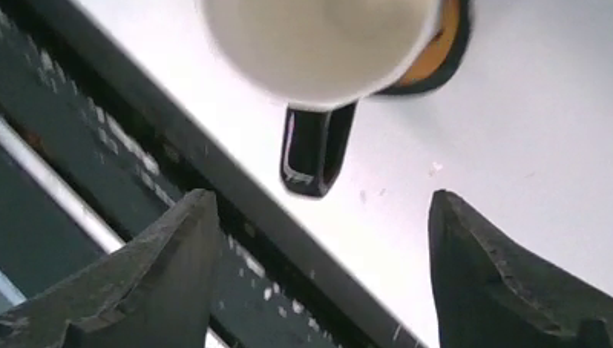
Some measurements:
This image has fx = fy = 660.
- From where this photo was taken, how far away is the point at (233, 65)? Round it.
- The depth of the point at (233, 65) is 9 in.
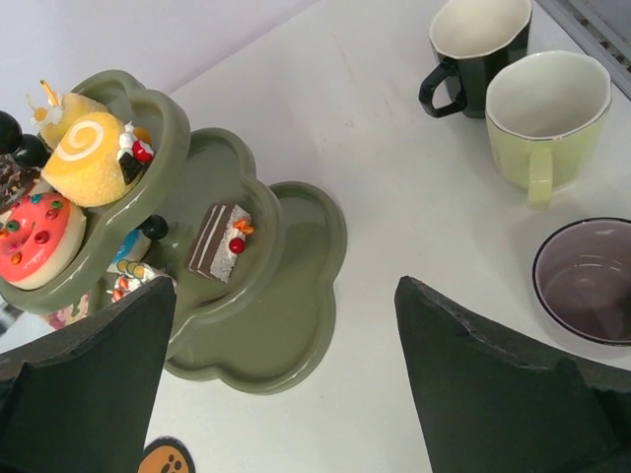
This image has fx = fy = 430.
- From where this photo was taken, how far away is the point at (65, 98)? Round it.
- The depth of the point at (65, 98) is 12 in.
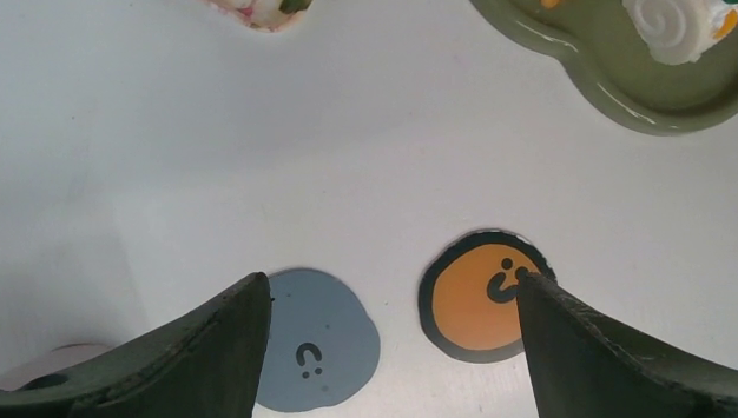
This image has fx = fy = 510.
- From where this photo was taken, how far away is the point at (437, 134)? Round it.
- The depth of the point at (437, 134) is 12 in.
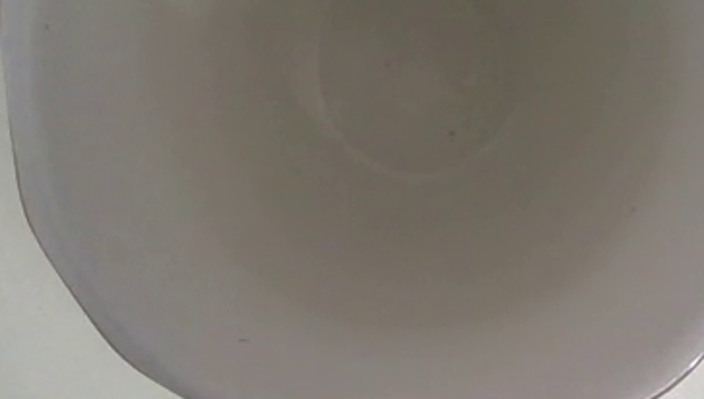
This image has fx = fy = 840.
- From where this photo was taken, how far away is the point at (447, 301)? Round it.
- The depth of the point at (447, 301) is 4 in.
